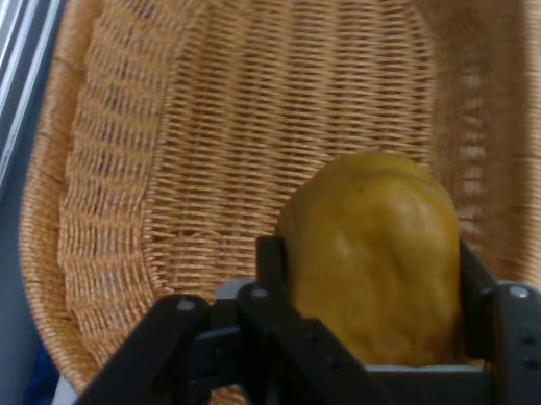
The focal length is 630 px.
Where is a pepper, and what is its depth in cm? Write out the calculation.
Location: (375, 254)
Opposite edges: (288, 260), (459, 258)
Size in pixels = sqrt((459 - 288)^2 + (260 - 258)^2) = 171 px
Real size: about 4.1 cm
Depth = focal length * real size / size in pixels = 630 * 4.1 / 171 = 15.1 cm
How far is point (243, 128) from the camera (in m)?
0.40
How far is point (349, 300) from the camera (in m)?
0.15
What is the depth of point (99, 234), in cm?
38.0
